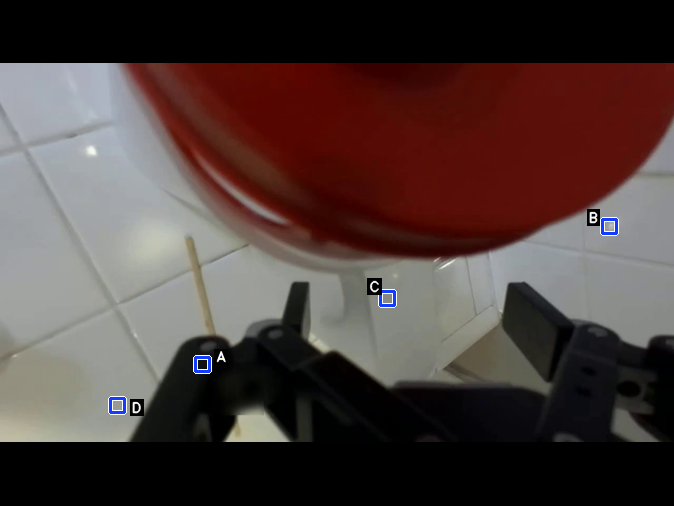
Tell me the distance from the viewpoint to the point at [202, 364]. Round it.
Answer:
10 cm
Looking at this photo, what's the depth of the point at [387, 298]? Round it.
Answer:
40 cm
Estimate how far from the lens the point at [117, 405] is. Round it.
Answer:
28 cm
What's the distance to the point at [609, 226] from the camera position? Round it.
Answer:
34 cm
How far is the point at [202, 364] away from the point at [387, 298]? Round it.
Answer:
31 cm
